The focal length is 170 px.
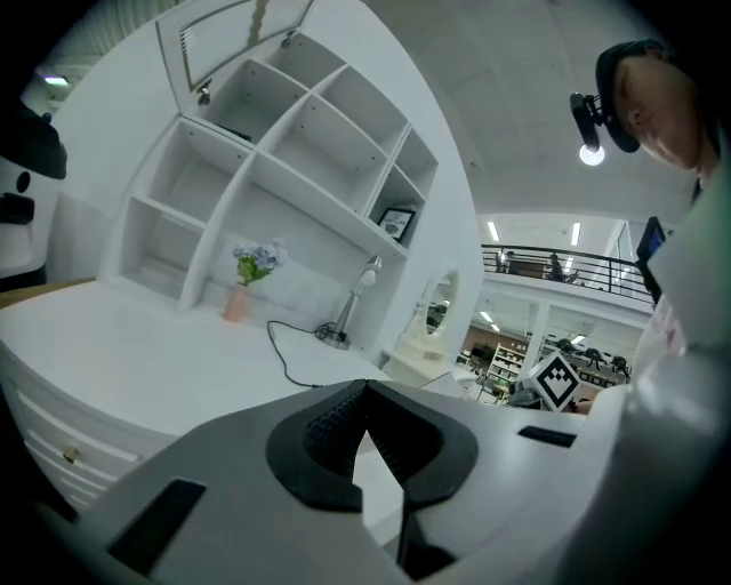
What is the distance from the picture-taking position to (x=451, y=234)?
140.5cm

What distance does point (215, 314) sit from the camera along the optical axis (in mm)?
472

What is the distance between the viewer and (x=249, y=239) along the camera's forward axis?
1.943 feet

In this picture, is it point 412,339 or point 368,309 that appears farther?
point 412,339

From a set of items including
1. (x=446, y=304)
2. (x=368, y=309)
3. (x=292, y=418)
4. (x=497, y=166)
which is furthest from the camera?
(x=497, y=166)

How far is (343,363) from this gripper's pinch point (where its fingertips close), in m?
0.521

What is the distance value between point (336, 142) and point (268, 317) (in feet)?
2.680

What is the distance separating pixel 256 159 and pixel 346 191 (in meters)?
0.467

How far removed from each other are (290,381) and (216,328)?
276 millimetres

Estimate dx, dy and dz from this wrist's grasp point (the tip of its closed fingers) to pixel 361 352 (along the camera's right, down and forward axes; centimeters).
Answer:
(-2.1, 22.2, 67.0)

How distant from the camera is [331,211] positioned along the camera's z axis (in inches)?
24.13

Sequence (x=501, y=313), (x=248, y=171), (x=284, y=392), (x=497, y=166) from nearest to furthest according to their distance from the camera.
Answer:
(x=284, y=392), (x=248, y=171), (x=497, y=166), (x=501, y=313)

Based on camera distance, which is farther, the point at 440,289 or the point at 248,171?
the point at 440,289

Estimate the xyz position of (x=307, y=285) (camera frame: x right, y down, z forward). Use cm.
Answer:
(-26.2, -3.9, 77.7)

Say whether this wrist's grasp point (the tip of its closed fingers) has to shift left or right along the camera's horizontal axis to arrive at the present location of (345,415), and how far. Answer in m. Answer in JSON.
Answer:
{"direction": "left", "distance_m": 0.018}

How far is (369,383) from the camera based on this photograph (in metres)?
0.098

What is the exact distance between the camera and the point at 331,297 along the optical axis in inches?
34.09

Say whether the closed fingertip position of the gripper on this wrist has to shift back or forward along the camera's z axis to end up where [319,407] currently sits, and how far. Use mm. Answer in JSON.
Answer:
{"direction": "back", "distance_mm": 39}

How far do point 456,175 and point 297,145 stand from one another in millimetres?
1470

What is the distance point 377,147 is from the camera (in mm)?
573

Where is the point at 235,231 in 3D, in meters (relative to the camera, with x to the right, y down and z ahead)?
(-0.495, -0.240, 0.554)

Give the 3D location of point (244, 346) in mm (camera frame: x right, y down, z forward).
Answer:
(-315, 141, 392)

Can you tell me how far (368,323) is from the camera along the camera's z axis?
813 mm

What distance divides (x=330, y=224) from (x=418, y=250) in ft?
2.265

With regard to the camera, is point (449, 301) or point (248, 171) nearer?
point (248, 171)

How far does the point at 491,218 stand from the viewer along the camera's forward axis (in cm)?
419.3

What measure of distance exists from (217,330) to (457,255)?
1810mm
